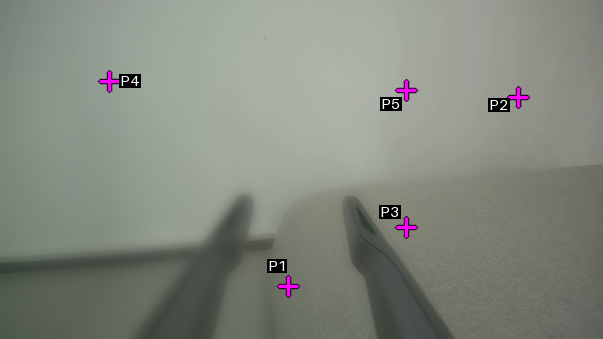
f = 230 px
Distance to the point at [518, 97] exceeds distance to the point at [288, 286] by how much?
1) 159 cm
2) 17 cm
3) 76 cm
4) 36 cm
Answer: 4
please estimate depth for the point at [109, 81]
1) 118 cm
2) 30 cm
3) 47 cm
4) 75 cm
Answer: 3
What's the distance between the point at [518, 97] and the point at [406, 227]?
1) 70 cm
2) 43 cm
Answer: 1
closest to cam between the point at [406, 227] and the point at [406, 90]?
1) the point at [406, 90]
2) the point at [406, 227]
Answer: 2
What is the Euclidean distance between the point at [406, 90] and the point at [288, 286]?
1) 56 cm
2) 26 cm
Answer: 1
